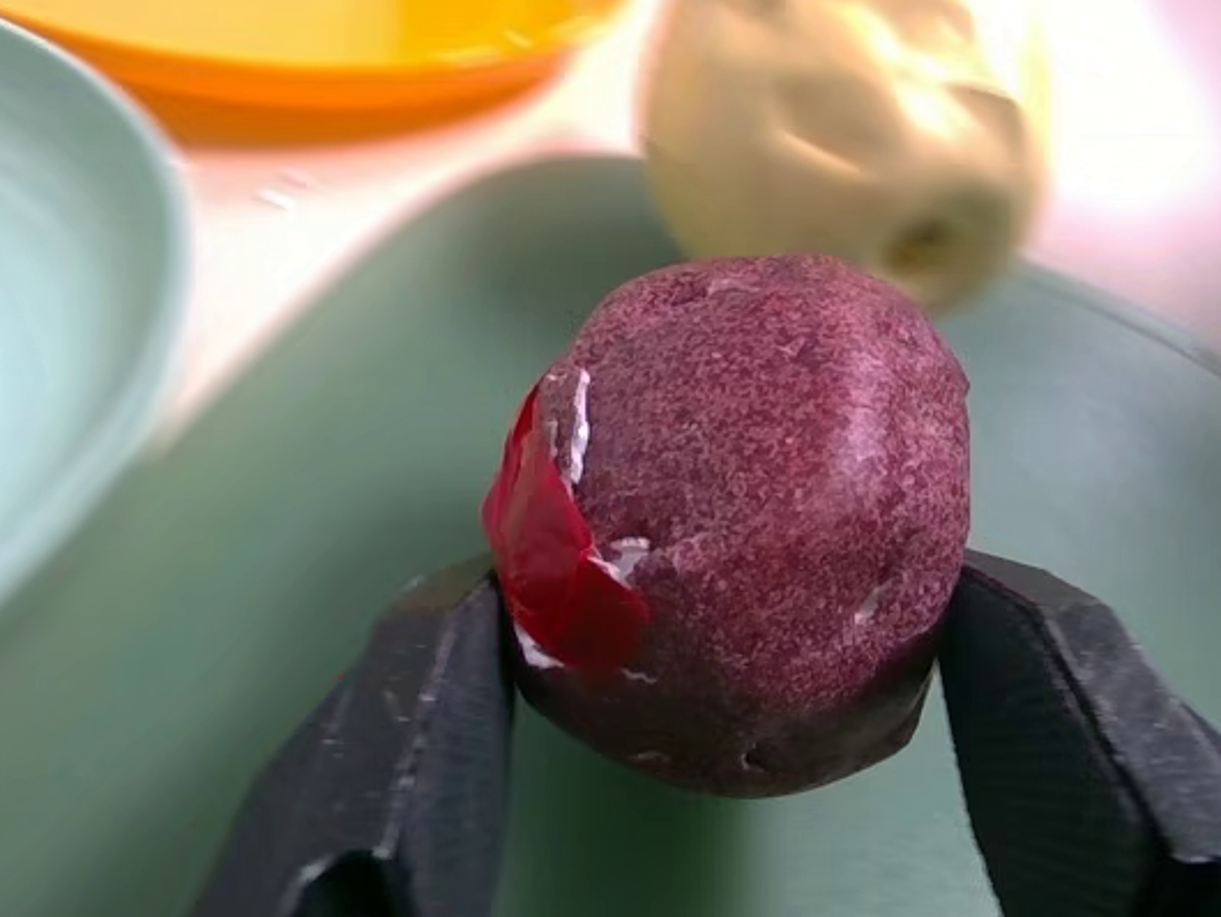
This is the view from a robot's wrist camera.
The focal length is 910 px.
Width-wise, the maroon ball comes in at 38 mm.
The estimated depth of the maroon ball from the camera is 86 mm.
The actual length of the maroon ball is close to 58 mm.
